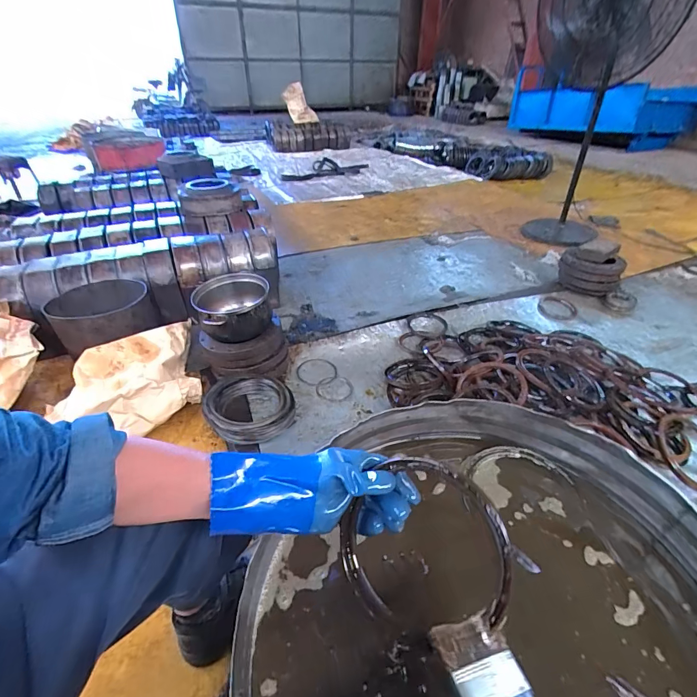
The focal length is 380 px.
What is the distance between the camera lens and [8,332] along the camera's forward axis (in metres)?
1.117

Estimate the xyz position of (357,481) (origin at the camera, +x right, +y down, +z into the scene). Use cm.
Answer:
(0.9, 14.1, 40.8)

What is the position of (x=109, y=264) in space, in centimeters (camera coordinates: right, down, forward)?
(-82.1, -28.8, 131.4)

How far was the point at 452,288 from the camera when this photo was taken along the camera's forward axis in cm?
167.9

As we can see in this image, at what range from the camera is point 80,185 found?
2.263 meters

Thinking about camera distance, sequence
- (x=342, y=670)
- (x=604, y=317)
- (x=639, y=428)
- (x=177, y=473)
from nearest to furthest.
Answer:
(x=177, y=473) → (x=342, y=670) → (x=639, y=428) → (x=604, y=317)

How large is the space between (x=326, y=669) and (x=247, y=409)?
28.42 inches

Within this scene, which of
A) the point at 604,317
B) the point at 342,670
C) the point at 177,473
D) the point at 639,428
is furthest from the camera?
the point at 604,317

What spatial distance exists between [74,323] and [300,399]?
2.162 feet

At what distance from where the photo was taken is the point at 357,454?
0.446 meters

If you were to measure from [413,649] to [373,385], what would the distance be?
2.474ft

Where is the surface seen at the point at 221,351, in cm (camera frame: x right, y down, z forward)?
(-34.8, 0.7, 105.1)

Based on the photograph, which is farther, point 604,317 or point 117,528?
point 604,317

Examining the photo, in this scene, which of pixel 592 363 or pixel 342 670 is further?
pixel 592 363

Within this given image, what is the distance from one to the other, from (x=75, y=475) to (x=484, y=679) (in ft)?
1.258

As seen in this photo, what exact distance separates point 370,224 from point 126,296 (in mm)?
1566

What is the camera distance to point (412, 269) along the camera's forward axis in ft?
5.912

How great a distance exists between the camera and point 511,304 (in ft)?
4.962

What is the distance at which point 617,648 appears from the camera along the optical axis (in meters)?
0.429

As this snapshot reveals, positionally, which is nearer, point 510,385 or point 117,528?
point 117,528

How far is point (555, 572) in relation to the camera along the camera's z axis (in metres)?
0.493

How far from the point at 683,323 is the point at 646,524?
137.2 cm

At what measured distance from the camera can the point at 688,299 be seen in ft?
5.584
